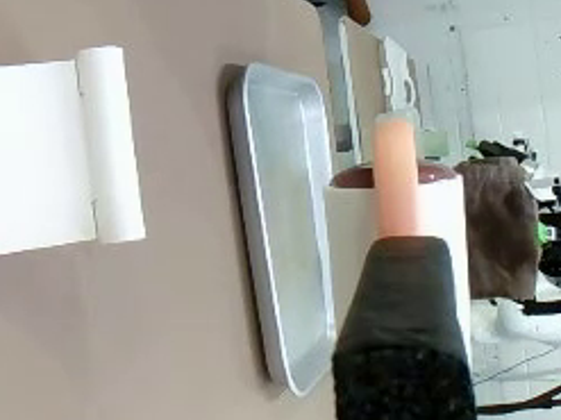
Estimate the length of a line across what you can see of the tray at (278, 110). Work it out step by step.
Real size ≈ 36.4 cm
Opposite edges: (272, 69), (308, 392)
Size in the image = √((308 - 272)² + (392 - 69)²) = 325 px
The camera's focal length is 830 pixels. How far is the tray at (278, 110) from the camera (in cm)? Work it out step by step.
Depth = focal length × real size / size in the image = 830 × 36.4 / 325 = 93.0 cm
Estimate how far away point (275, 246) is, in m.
0.918
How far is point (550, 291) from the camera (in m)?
1.129
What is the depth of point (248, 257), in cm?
83.7
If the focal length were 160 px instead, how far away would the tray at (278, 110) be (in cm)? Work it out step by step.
Depth = focal length × real size / size in the image = 160 × 36.4 / 325 = 17.9 cm
